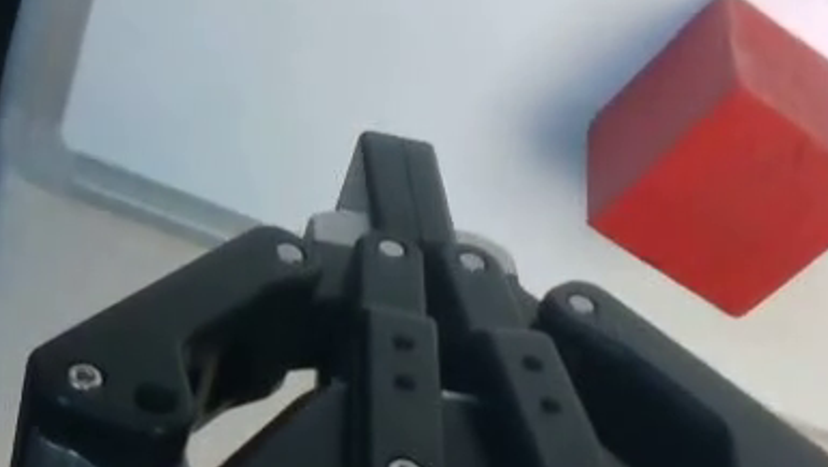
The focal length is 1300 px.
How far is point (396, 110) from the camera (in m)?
0.373
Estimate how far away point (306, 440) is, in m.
0.155
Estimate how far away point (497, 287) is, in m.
0.190
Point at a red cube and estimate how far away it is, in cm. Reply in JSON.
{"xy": [736, 160], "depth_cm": 30.4}
